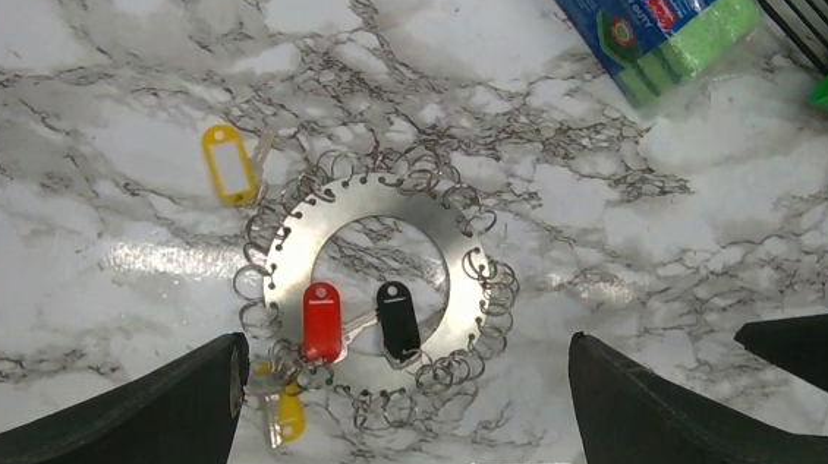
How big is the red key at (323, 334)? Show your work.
Real size ≈ 4.6 cm
Opposite edges: (323, 283), (323, 362)
Size in the image = 362 - 283 = 79 px
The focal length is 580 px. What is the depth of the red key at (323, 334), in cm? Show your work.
Distance = focal length * real size / size in the image = 580 * 4.6 / 79 = 33.8 cm
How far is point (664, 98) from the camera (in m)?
0.415
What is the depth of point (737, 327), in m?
0.422
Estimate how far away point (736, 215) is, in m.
0.426
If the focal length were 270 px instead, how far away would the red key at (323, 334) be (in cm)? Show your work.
Distance = focal length * real size / size in the image = 270 * 4.6 / 79 = 15.7 cm
